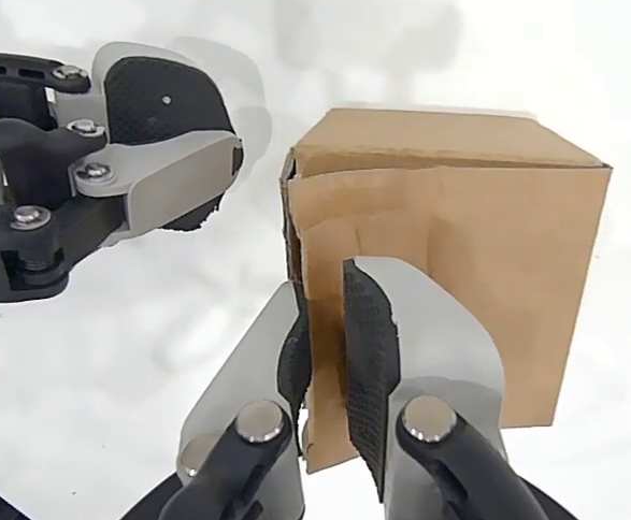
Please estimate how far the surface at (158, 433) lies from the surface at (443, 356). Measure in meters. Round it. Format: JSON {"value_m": 0.25}
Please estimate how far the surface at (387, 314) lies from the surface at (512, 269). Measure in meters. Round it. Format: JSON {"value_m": 0.04}
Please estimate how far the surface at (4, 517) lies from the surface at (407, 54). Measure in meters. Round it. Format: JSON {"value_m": 0.80}
